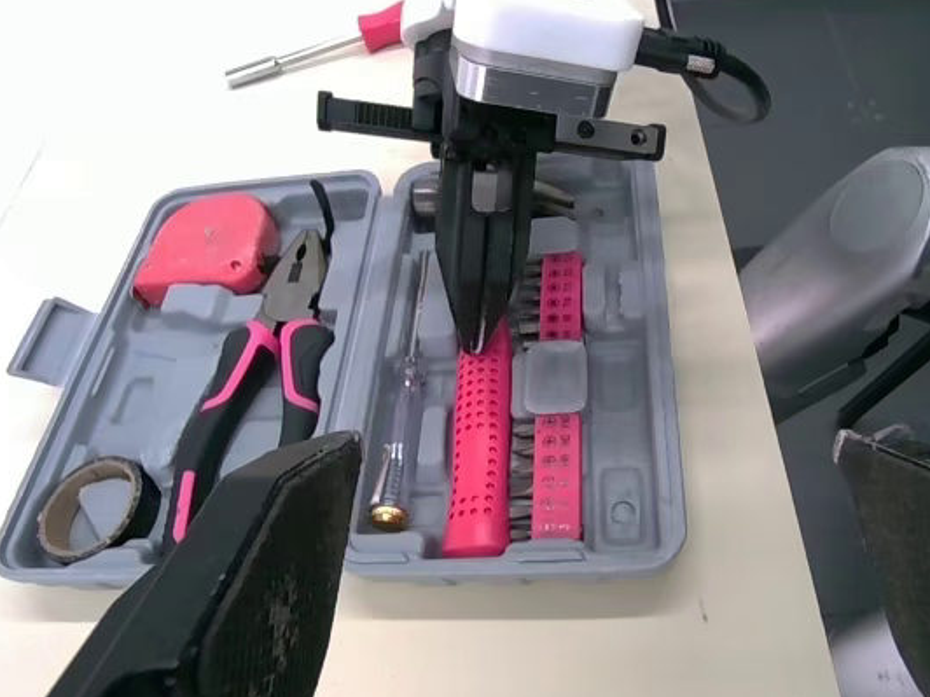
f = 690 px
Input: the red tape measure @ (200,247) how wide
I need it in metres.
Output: 0.062 m
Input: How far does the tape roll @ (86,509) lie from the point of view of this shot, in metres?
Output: 0.253 m
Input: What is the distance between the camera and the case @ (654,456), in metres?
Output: 0.232 m
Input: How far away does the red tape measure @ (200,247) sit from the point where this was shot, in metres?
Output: 0.314 m
